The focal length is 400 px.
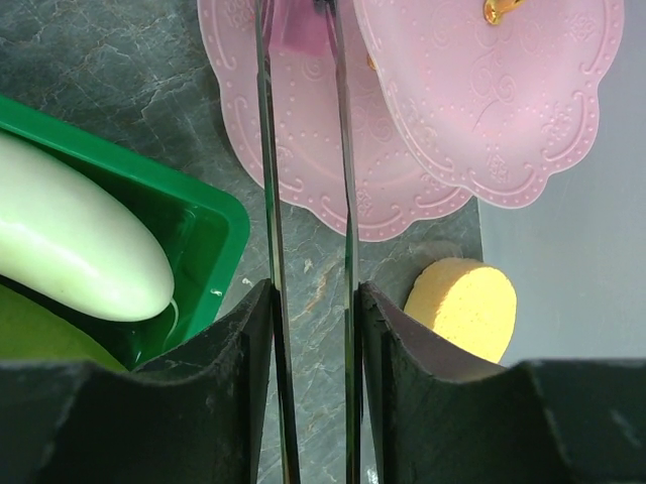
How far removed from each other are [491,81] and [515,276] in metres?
0.273

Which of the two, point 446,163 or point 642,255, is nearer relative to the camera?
point 446,163

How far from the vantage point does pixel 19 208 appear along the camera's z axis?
15.1cm

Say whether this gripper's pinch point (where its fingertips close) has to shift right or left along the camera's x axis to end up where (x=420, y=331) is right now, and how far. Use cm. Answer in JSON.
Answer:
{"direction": "right", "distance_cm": 2.6}

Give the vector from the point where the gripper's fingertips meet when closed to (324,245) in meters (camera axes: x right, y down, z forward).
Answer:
(0.005, -0.016, 0.152)

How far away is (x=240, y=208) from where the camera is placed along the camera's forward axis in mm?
202

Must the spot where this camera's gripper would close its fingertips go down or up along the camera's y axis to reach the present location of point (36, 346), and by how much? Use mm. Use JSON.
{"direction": "down", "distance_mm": 25}

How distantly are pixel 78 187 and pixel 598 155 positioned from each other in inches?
14.27

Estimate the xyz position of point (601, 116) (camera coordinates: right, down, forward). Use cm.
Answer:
(21.8, -9.9, 30.5)

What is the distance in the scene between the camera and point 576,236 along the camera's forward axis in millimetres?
354

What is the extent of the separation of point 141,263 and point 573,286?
0.377 meters

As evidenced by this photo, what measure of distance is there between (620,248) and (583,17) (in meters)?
0.189

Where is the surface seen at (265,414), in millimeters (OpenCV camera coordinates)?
(-42, 131, 300)

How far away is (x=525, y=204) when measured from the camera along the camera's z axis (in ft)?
0.699

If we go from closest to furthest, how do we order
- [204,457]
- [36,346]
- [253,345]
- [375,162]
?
[204,457], [253,345], [36,346], [375,162]

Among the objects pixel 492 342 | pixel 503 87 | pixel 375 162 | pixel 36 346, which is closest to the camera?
pixel 36 346

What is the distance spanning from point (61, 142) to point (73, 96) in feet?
0.229

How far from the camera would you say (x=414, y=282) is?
1.151ft

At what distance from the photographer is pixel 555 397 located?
3.3 centimetres

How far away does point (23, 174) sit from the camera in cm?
15.3

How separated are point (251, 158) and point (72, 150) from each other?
0.357 feet

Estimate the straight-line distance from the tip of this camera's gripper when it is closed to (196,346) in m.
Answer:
0.067

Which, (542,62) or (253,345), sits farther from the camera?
(542,62)

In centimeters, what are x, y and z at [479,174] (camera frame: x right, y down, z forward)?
(8.4, -3.6, 20.7)

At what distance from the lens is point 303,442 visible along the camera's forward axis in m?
0.320

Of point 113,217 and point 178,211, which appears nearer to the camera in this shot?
point 113,217

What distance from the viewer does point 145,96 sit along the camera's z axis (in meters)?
0.229
